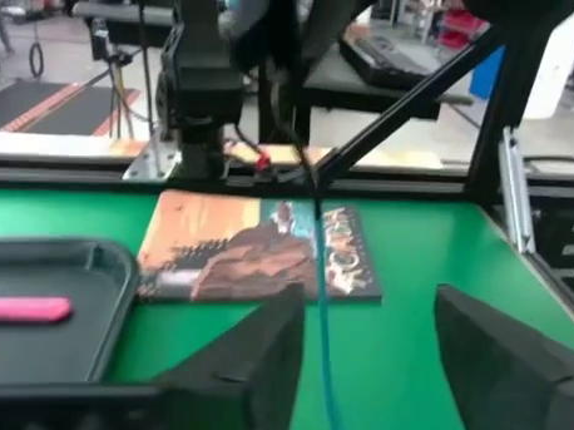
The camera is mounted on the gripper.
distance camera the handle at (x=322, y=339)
About 32.1 centimeters.
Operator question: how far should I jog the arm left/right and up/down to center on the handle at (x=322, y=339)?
1.9 centimeters left and 13.6 centimeters down in the gripper frame.
